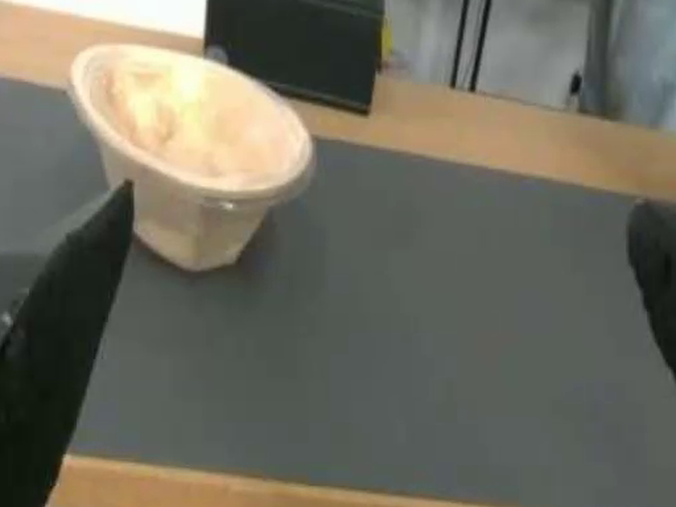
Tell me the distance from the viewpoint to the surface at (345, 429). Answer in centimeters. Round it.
About 34 cm.
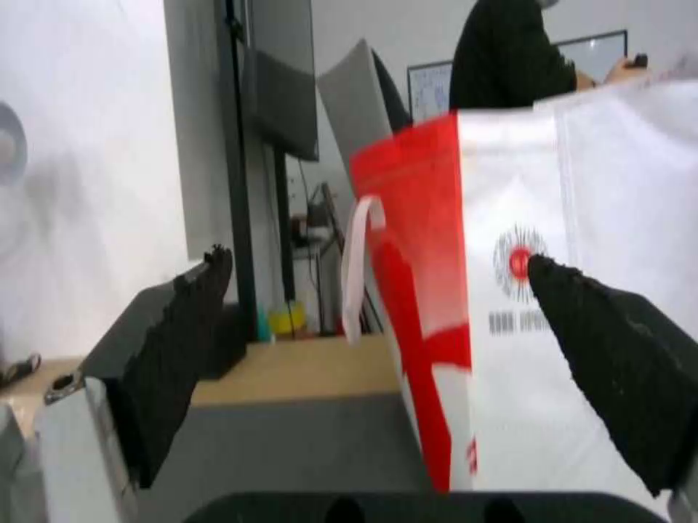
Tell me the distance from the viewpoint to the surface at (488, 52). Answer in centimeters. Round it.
About 110 cm.
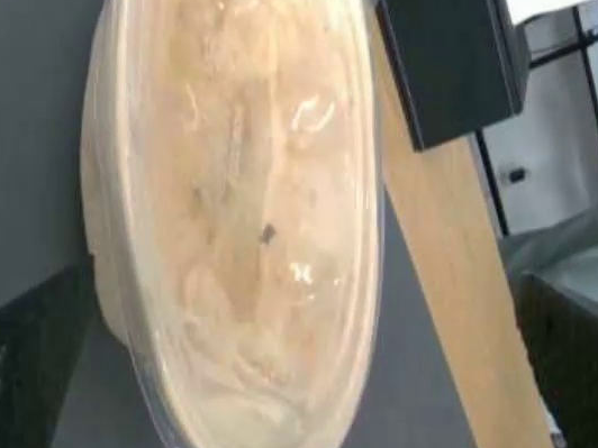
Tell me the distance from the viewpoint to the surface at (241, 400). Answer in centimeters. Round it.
About 16 cm.
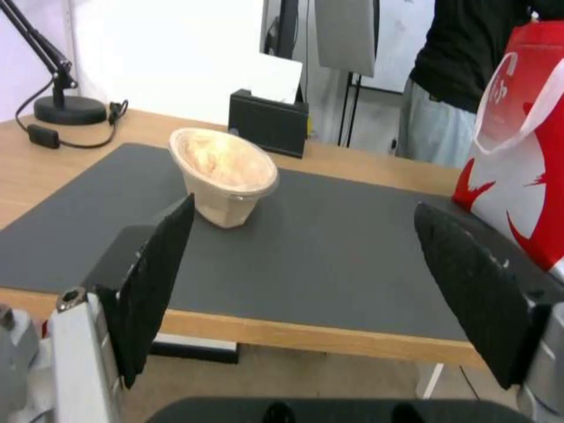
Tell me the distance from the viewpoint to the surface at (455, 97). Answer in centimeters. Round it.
About 126 cm.
